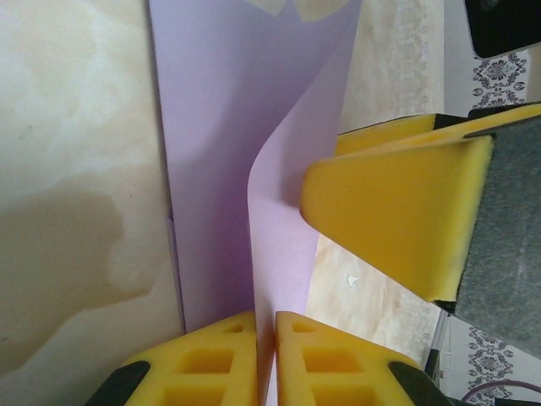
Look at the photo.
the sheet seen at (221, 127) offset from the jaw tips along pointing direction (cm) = 2.3
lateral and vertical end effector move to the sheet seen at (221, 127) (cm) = 1.3 left, then 5.1 up
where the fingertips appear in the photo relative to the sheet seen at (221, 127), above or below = below
